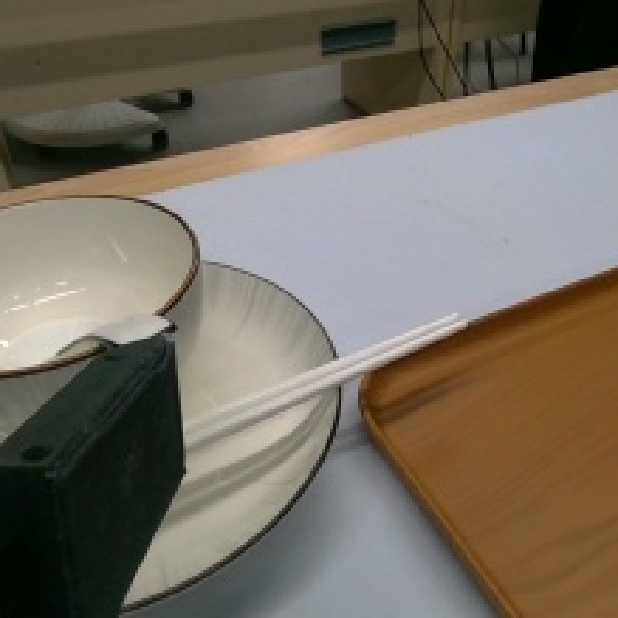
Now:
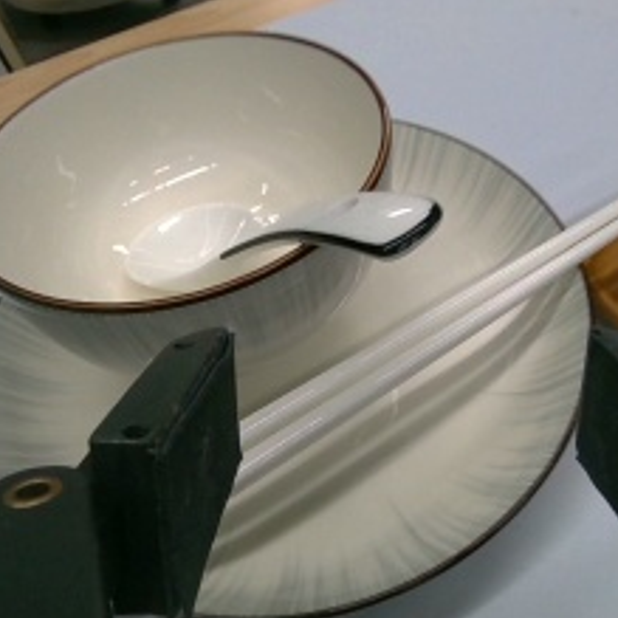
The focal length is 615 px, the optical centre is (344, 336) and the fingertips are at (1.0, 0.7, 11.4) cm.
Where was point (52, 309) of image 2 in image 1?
out of view
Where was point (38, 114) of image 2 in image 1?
out of view
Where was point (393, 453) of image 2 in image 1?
[175, 521]
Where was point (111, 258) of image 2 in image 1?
out of view
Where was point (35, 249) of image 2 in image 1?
out of view
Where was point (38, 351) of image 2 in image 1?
out of view
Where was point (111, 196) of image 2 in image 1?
out of view
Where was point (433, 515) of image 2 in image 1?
[184, 568]
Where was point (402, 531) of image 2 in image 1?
[157, 579]
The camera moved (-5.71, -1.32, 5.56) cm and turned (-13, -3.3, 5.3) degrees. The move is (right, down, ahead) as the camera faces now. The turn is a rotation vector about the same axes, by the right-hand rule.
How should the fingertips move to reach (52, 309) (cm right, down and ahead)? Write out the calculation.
Same point in image 1: out of view, so can't triangulate
Depth by eye ≈ 13.1 cm
Right of the camera = (x - centre x) * depth / focal length = (52 - 344) * 13.1 / 615 = -6.2 cm
Down from the camera = (y - centre y) * depth / focal length = (309 - 336) * 13.1 / 615 = -0.6 cm
Offset = (right, down, depth) - fingertips = (-6.2, -0.6, 13.1) - (1.0, 0.7, 11.4) = (-7.2, -1.3, 1.7) cm
Between the fingers? no
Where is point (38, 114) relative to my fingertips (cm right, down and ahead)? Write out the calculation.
Same point in image 1: out of view, so can't triangulate
Depth by eye ≈ 18.1 cm
Right of the camera = (x - centre x) * depth / focal length = (38 - 344) * 18.1 / 615 = -9.0 cm
Down from the camera = (y - centre y) * depth / focal length = (114 - 336) * 18.1 / 615 = -6.5 cm
Offset = (right, down, depth) - fingertips = (-9.0, -6.5, 18.1) - (1.0, 0.7, 11.4) = (-10.0, -7.2, 6.7) cm
Between the fingers? no
